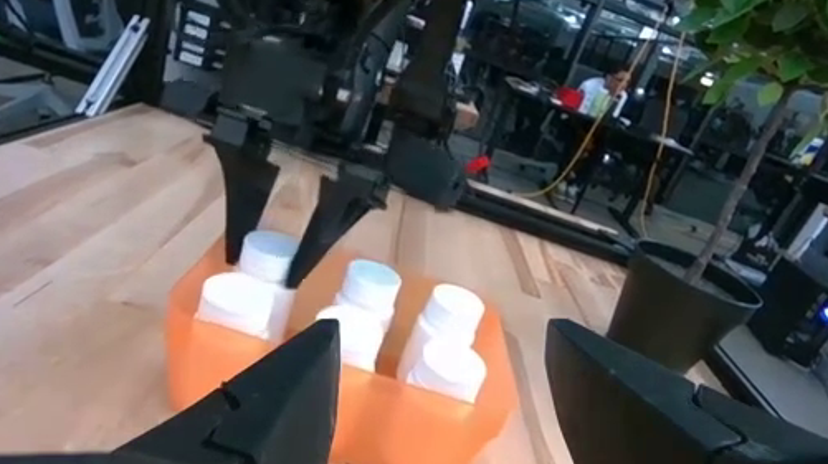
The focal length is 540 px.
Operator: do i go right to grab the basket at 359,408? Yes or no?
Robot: No
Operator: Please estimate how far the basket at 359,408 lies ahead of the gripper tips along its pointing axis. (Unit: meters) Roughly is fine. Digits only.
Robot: 0.13
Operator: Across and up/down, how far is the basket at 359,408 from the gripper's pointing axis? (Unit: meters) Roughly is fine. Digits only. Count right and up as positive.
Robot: (-0.03, -0.11)
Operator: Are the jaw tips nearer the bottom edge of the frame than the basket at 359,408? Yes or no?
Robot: No
